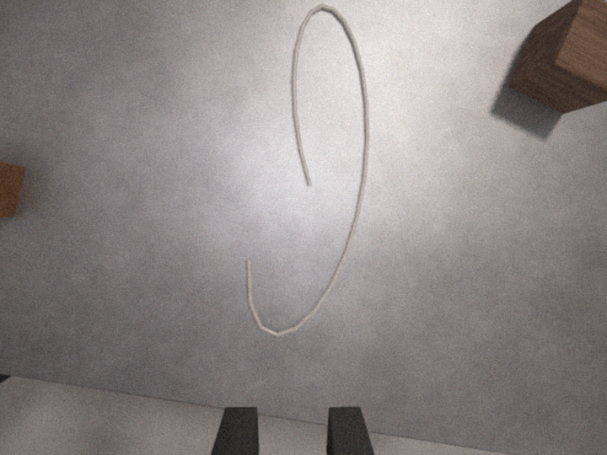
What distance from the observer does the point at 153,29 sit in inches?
11.62

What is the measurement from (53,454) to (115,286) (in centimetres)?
126.3

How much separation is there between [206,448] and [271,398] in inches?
43.74

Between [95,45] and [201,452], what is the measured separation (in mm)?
1276

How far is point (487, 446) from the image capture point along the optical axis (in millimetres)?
339

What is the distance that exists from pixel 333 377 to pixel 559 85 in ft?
0.921

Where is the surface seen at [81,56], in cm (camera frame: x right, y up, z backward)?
(-16.3, 12.6, -29.2)

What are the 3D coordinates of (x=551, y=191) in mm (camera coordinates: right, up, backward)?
(206, 30, -330)

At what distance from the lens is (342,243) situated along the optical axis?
31.7cm

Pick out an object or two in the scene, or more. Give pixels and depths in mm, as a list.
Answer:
- cube [566, 58]: 269 mm

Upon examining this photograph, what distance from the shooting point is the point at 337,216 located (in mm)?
316

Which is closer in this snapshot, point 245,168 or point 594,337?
point 245,168

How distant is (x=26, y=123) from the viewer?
11.48 inches

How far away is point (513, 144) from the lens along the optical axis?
325mm

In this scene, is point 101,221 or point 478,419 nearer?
point 101,221

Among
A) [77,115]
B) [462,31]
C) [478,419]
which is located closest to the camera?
[77,115]

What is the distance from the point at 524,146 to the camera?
1.068ft

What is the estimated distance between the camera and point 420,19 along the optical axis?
1.023 ft
